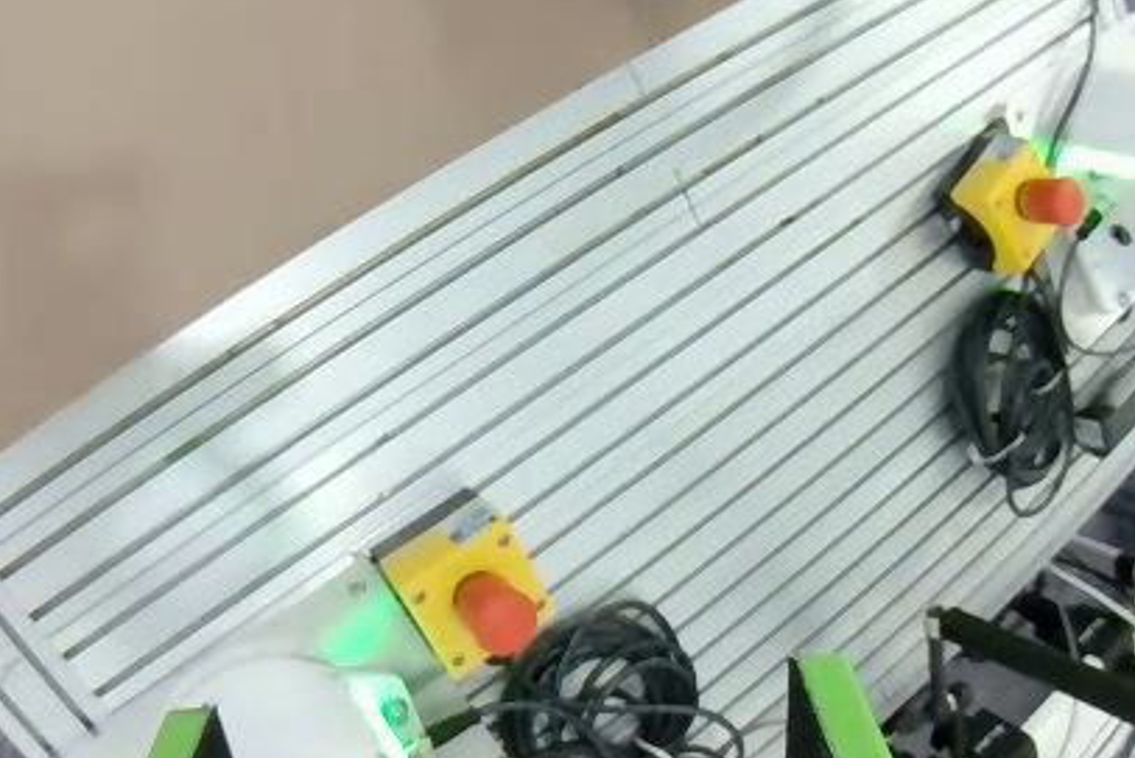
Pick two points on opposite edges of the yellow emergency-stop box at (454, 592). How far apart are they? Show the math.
True span ~ 7.2 cm
Edge pixels: (415, 619), (522, 547)
Span in the image = sqrt((522 - 415)**2 + (619 - 547)**2) = 129 px
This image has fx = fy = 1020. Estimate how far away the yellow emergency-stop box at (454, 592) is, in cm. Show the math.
Depth = focal length * true span / span in the image = 1020 * 7.2 / 129 = 56.9 cm
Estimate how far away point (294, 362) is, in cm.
55.6
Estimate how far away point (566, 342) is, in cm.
61.9
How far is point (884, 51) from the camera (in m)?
0.66
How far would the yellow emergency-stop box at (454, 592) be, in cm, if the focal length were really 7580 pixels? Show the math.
Depth = focal length * true span / span in the image = 7580 * 7.2 / 129 = 423.1 cm
